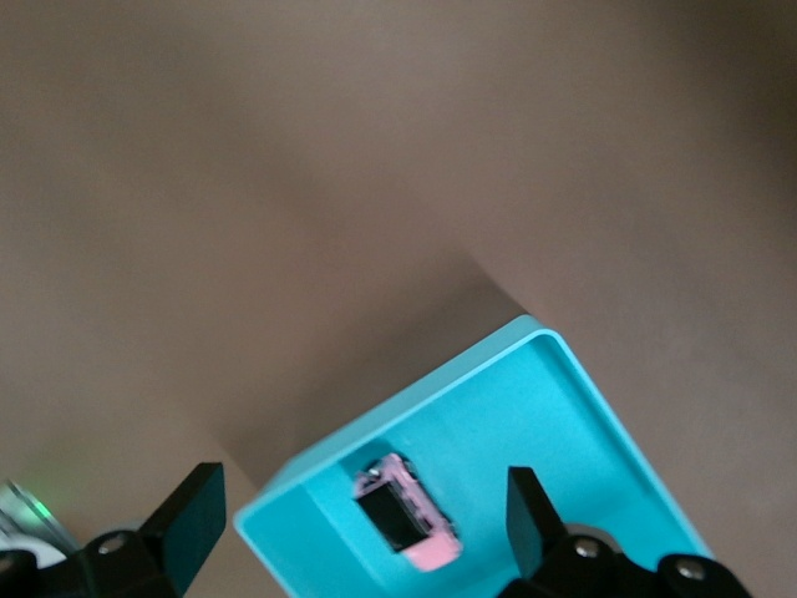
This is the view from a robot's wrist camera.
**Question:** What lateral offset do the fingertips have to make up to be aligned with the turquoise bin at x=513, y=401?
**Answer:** 12.3 cm to the right to line up with the turquoise bin at x=513, y=401.

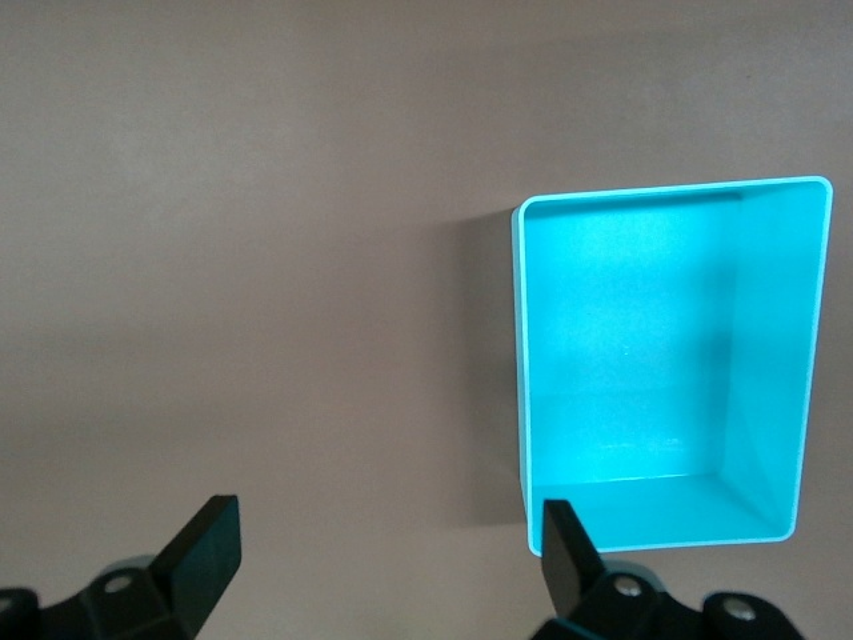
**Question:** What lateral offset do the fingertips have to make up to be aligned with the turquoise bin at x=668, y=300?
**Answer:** 25.3 cm to the right to line up with the turquoise bin at x=668, y=300.

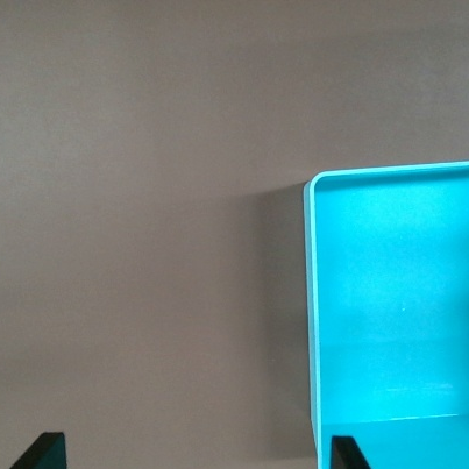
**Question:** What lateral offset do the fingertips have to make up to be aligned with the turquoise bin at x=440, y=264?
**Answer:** 25.3 cm to the right to line up with the turquoise bin at x=440, y=264.

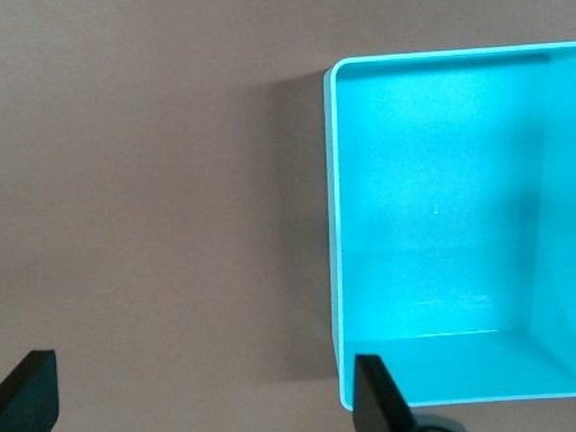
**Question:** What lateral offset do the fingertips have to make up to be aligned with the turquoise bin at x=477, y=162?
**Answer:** 25.3 cm to the right to line up with the turquoise bin at x=477, y=162.

